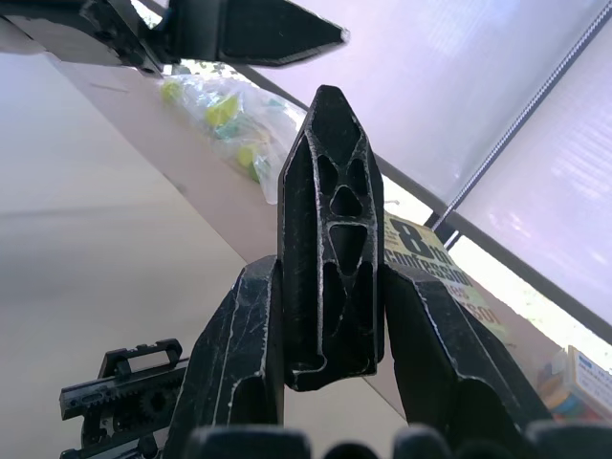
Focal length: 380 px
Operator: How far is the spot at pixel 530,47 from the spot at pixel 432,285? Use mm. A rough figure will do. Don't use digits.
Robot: eight hundred forty-two millimetres
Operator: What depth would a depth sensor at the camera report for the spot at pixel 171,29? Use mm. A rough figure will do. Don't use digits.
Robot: one hundred fifty-one millimetres
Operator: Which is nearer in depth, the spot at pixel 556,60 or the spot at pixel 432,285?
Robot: the spot at pixel 432,285
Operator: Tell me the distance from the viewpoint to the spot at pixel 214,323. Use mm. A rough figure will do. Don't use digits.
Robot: sixty-nine millimetres
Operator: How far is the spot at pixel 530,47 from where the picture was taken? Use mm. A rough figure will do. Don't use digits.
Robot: seven hundred nineteen millimetres
